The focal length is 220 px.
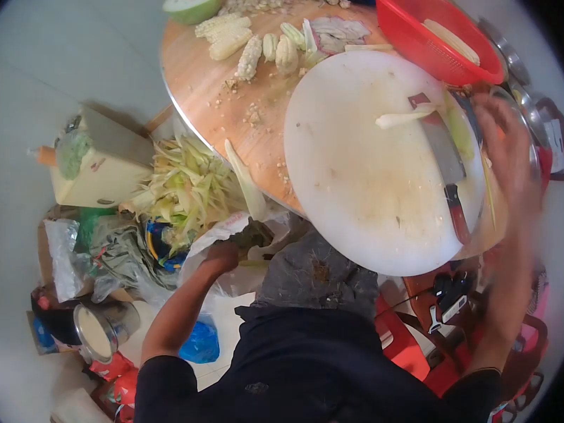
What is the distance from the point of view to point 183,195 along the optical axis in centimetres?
77.4

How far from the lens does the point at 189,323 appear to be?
36.3cm

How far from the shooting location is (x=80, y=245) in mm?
759

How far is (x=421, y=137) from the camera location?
12.21 inches

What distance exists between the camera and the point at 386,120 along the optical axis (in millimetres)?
314

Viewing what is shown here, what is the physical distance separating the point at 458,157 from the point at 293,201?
34.1 cm

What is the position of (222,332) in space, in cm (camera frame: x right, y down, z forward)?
(-32.0, 67.6, 104.7)

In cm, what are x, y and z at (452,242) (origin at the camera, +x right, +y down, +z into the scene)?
(31.1, 5.3, 30.2)

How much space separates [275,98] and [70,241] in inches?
45.44

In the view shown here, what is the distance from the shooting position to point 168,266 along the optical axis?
0.81m

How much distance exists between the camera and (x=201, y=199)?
730mm

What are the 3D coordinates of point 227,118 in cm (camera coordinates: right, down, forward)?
(-9.5, -16.8, 35.4)

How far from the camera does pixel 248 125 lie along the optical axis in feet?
1.16

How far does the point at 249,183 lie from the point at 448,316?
93.2 cm

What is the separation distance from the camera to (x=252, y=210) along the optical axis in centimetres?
35.0

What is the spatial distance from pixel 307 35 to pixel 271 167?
0.969 ft

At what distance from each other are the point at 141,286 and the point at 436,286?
123.5 cm
